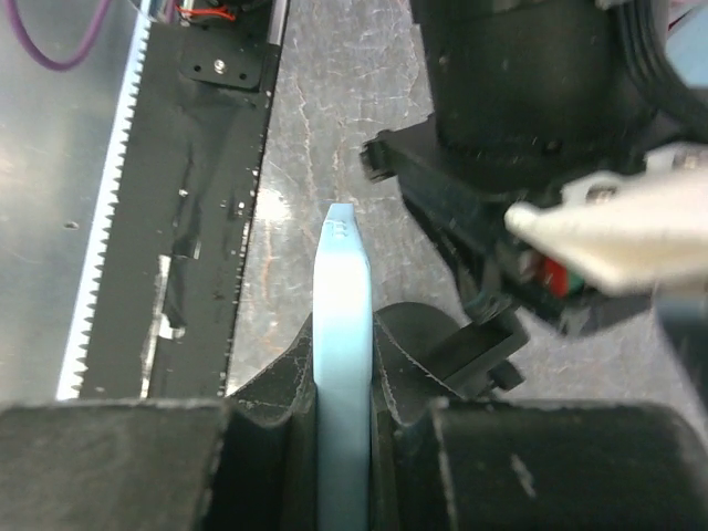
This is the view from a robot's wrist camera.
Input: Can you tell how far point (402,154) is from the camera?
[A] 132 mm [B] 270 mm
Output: [A] 132 mm
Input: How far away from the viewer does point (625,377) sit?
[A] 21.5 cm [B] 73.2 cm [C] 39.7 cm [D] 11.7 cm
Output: [C] 39.7 cm
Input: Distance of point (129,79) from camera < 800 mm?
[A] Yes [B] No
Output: [A] Yes
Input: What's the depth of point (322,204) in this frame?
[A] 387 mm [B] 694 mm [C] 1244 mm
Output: [A] 387 mm
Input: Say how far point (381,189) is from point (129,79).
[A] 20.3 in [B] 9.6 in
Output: [B] 9.6 in
